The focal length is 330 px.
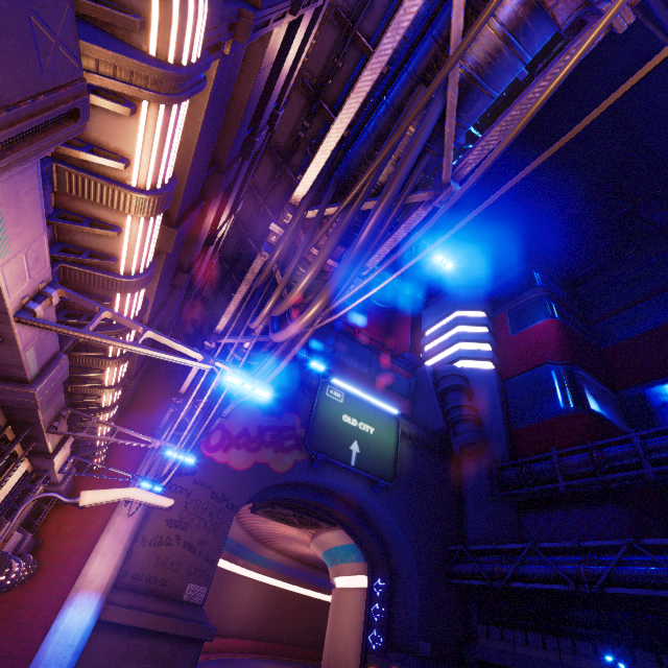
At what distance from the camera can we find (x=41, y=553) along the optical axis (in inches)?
590

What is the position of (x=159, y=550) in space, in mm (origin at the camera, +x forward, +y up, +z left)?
(15633, -10137, 8183)

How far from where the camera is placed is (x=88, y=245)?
4.94 meters

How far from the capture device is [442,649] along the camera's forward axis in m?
20.5

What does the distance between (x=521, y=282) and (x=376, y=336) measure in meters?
19.3

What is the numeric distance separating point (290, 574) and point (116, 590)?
47478 mm

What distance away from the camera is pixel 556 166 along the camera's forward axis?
2285 inches

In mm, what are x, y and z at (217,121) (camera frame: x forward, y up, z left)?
(7215, 4588, 2514)

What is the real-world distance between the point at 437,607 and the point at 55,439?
24.3 m

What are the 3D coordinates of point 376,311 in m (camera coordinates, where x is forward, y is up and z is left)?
(50.75, 3.41, -6.42)

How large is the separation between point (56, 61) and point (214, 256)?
19778 mm

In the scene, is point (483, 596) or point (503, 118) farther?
point (483, 596)

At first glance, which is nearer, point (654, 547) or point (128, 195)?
point (128, 195)

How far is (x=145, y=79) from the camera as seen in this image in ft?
10.3

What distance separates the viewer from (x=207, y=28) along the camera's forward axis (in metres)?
3.75

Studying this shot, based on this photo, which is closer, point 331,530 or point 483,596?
point 483,596

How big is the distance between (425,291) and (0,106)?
166ft

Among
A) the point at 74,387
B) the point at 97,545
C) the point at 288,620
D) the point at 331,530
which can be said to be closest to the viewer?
the point at 74,387

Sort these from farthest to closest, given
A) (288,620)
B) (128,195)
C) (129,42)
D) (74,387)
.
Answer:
(288,620) → (74,387) → (128,195) → (129,42)

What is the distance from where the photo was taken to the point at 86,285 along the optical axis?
5520 mm

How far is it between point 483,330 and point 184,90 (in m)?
39.9

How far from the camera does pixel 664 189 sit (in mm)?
47719

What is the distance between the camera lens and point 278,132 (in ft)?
30.9
